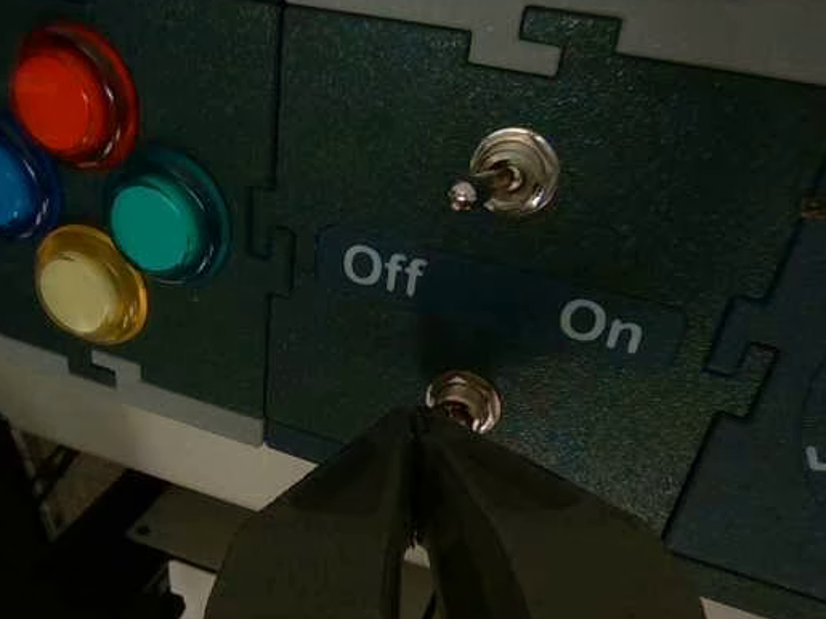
From the image, the width of the twin toggle is estimated at 1.7 cm.
The depth of the twin toggle is 13.1 cm.
